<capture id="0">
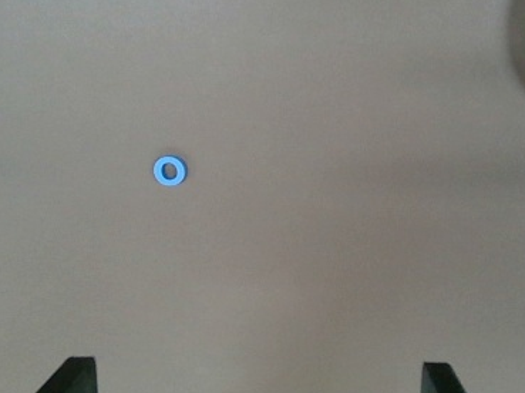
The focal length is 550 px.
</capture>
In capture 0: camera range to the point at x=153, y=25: 54 cm.
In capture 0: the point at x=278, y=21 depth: 53 cm.
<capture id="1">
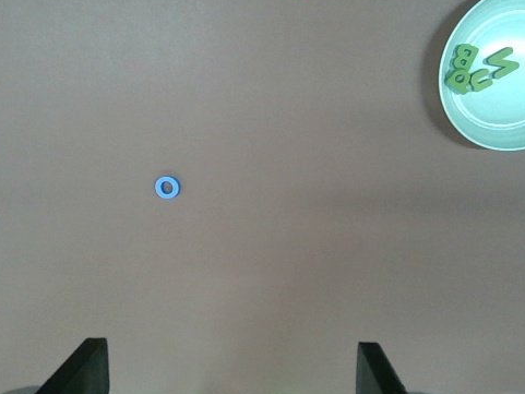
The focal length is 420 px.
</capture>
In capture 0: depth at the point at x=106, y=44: 55 cm.
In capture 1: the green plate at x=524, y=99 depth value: 54 cm.
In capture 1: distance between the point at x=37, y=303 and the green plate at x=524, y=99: 76 cm.
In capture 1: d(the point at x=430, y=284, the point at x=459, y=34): 35 cm.
